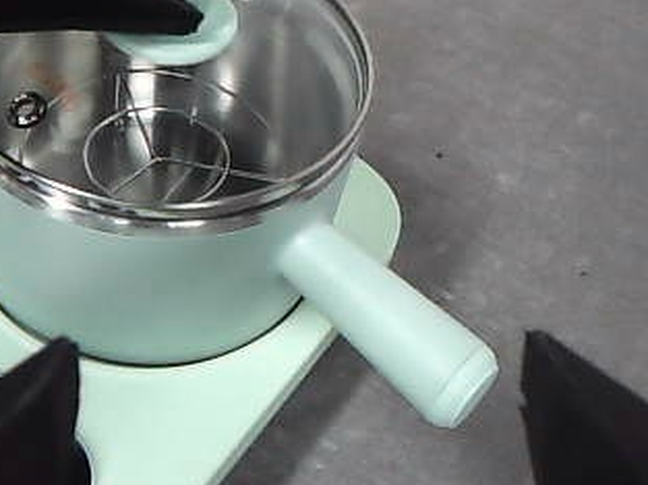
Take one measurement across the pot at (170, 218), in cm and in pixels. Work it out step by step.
True span ≈ 14.2 cm
Edges: (4, 310), (349, 169)
Span in pixels = √((349 - 4)² + (310 - 169)²) = 373 px
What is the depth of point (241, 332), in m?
0.359
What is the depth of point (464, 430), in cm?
42.0
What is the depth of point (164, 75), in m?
0.379
